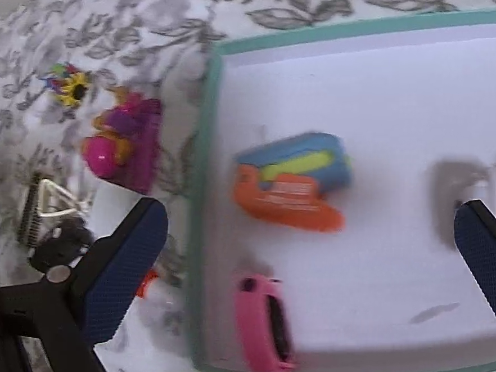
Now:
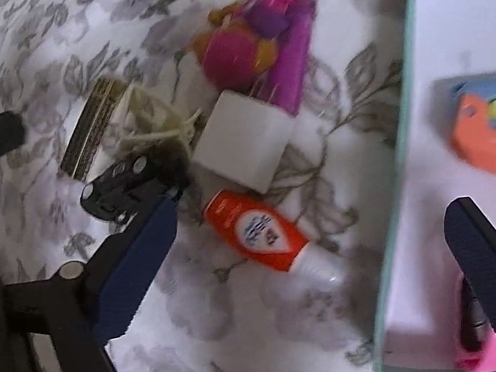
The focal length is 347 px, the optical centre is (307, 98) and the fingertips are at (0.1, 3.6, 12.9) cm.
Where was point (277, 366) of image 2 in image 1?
[157, 369]
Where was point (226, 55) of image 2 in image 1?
[96, 154]
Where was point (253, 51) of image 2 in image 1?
[113, 149]
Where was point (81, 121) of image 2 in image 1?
[27, 204]
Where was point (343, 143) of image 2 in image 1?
[179, 208]
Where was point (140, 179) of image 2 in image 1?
[61, 242]
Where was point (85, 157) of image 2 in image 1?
[32, 230]
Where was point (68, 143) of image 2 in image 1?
[21, 221]
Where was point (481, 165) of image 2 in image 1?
[261, 217]
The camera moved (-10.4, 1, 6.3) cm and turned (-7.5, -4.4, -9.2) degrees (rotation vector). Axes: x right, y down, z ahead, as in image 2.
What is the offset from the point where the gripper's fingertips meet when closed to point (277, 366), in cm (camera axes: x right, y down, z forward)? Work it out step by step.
Same point in image 1: (157, 369)
Lens distortion: too large to triangulate
Depth ≈ 14.1 cm
Right of the camera ≈ -1.6 cm
Down from the camera ≈ 14.0 cm
Offset = (right, down, depth) - fingertips = (-1.6, 14.0, 14.1) - (0.1, 3.6, 12.9) = (-1.7, 10.4, 1.2) cm
Would closing now pinch that exact spot? no
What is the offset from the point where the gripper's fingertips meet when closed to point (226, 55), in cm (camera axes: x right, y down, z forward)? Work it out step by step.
Same point in image 1: (96, 154)
Lens distortion: too large to triangulate
Depth ≈ 18.2 cm
Right of the camera = (x - centre x) · depth / focal length = (226 - 307) · 18.2 / 347 = -4.2 cm
Down from the camera = (y - centre y) · depth / focal length = (55 - 98) · 18.2 / 347 = -2.3 cm
Offset = (right, down, depth) - fingertips = (-4.2, -2.3, 18.2) - (0.1, 3.6, 12.9) = (-4.3, -5.9, 5.3) cm
Would closing now pinch that exact spot? no
